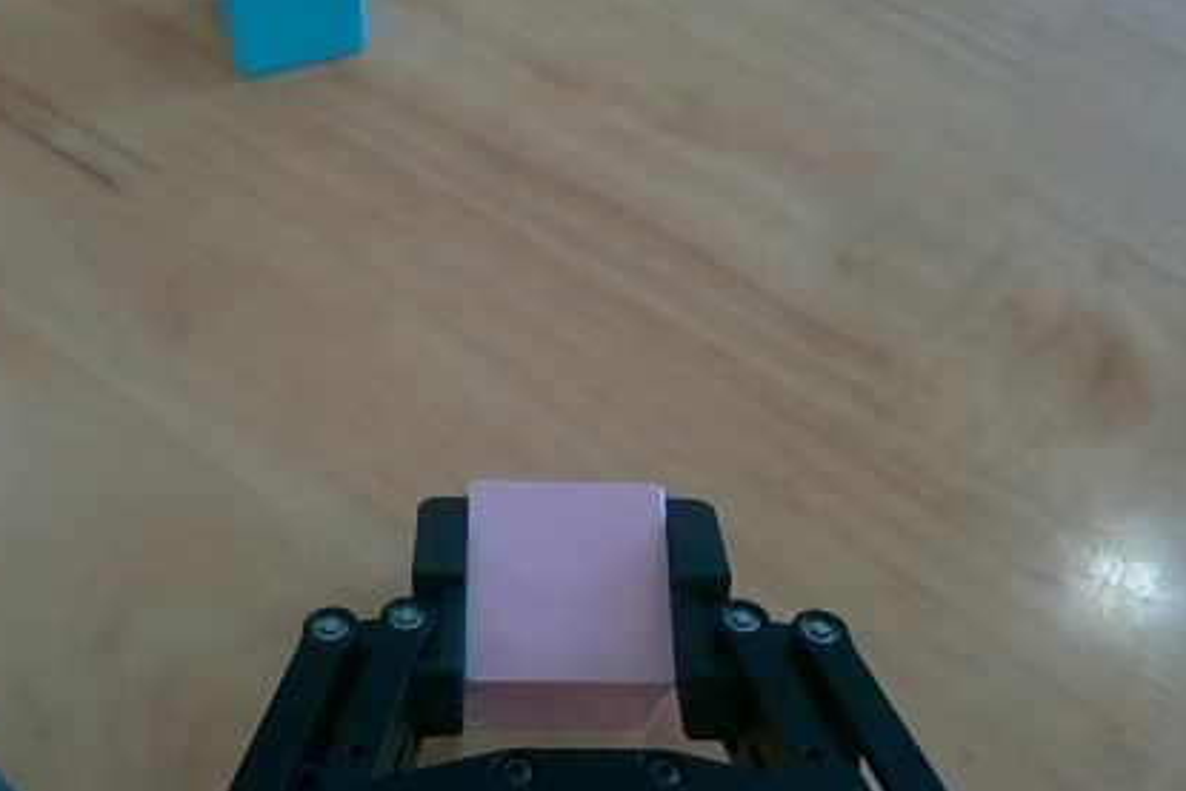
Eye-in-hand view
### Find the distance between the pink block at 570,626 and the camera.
around 15.5 cm

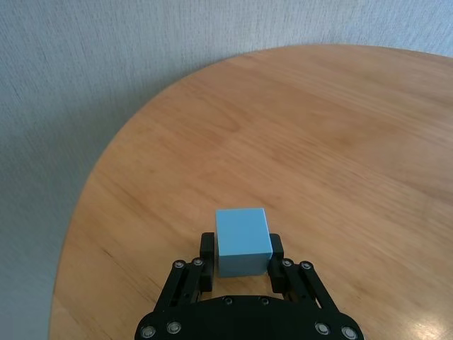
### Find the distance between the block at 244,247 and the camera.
around 14.6 cm

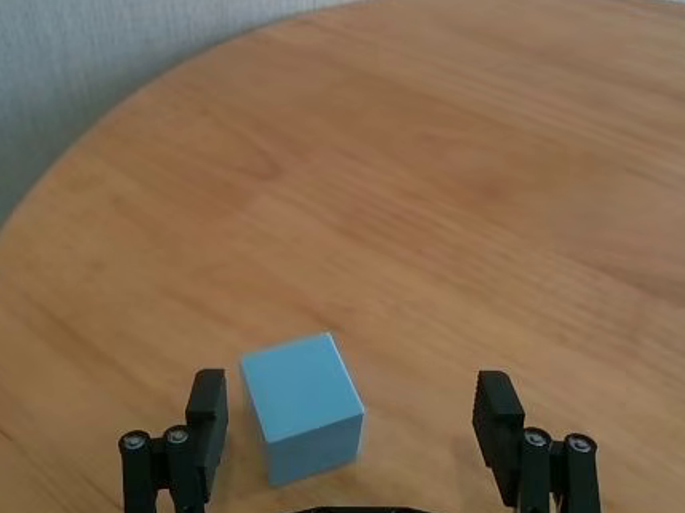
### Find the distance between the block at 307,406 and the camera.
around 18.0 cm

